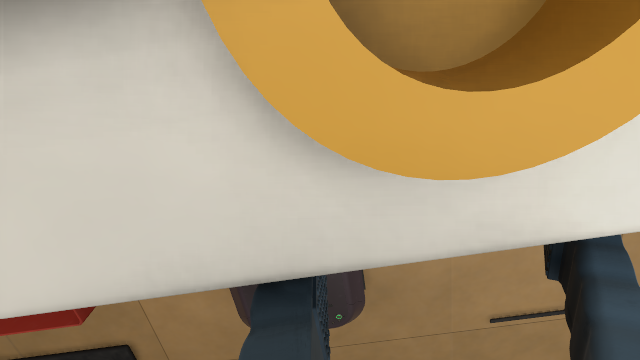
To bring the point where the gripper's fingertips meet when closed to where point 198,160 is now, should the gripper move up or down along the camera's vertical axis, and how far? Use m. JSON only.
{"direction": "up", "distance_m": 0.028}

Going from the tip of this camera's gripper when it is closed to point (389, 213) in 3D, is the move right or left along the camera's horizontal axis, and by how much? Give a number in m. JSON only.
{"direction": "right", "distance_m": 0.019}

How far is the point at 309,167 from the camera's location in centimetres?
8.7

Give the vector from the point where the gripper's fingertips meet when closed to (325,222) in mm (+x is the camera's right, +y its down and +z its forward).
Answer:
(1, -10, -109)

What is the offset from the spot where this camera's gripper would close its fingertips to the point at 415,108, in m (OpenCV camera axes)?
(0.015, -0.034, -0.149)

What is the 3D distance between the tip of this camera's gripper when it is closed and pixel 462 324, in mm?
1403

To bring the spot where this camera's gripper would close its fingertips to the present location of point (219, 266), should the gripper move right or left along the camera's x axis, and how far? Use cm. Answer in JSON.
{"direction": "left", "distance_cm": 3.1}

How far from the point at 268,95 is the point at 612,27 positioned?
55mm

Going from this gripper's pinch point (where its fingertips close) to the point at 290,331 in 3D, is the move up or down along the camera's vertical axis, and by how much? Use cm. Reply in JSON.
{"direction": "down", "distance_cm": 2.5}

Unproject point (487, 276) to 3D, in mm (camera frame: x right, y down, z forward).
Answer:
(632, 364, 1246)

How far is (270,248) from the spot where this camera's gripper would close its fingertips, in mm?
106

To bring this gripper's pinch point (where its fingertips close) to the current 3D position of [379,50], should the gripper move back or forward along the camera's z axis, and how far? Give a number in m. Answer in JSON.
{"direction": "back", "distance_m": 0.127}

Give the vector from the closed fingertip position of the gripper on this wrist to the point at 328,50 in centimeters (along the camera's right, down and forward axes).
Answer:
(0.0, -4.2, -15.2)

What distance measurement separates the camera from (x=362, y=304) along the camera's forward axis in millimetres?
1087

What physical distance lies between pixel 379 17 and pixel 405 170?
0.118 feet

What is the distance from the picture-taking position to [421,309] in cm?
131.2

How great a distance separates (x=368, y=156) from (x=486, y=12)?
44mm

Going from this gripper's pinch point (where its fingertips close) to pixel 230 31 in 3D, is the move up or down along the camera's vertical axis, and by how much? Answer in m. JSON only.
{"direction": "up", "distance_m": 0.046}

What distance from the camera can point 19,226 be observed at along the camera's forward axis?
94 millimetres

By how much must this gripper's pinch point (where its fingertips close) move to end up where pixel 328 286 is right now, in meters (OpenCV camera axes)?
(0.025, 0.301, 0.800)
